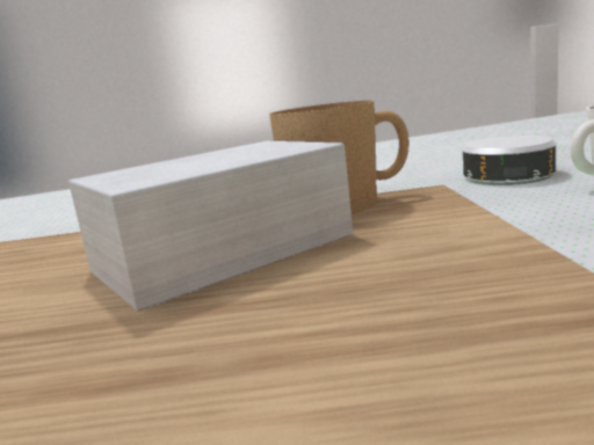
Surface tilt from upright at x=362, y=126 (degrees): 2°
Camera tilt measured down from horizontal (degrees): 15°
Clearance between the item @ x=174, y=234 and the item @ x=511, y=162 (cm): 17 cm
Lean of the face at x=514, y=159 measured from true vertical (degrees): 1°
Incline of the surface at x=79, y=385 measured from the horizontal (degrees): 0°
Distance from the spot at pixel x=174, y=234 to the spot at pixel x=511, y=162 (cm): 32 cm
